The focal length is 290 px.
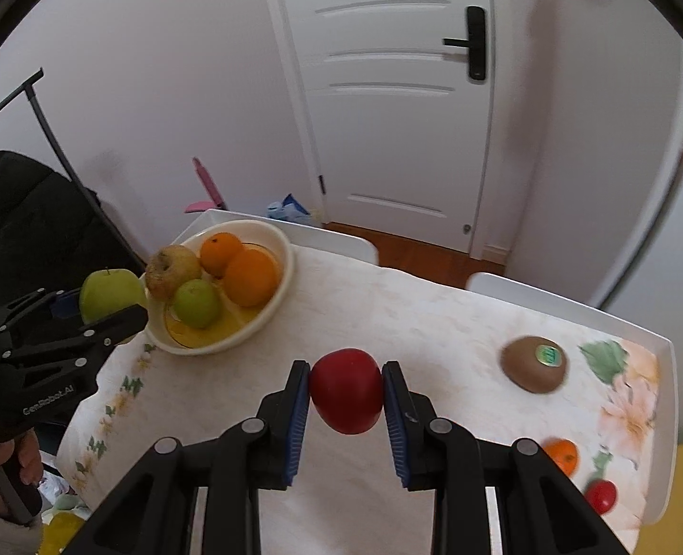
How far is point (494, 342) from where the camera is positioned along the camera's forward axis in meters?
0.243

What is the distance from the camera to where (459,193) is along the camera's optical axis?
110.5 cm

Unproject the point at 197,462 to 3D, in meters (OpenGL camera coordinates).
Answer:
(-0.039, -0.049, -0.059)

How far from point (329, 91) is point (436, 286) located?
1.058 metres

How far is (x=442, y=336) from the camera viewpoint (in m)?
0.257

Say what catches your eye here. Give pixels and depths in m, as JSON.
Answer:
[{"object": "kiwi", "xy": [534, 363], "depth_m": 0.190}, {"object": "small orange fruit", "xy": [562, 454], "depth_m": 0.140}, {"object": "small green apple", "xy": [196, 302], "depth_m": 0.267}, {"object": "wrinkled yellow-brown apple", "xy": [171, 269], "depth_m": 0.286}, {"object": "small red fruit", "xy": [347, 390], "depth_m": 0.106}, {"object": "table", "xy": [437, 314], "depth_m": 0.273}]

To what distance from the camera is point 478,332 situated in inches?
9.95

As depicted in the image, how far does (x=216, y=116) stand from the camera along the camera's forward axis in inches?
31.90

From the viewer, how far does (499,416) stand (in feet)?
0.647

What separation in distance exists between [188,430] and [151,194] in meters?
0.744

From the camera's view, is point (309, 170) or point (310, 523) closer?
point (310, 523)

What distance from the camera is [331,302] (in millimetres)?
301

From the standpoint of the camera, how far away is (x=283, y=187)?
125.8cm

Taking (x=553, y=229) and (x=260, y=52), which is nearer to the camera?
(x=553, y=229)

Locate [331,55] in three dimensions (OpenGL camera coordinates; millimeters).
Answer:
(-41, 856, -881)

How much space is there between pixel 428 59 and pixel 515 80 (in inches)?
11.86

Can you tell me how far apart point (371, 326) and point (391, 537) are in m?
0.192

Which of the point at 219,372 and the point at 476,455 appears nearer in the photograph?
the point at 476,455
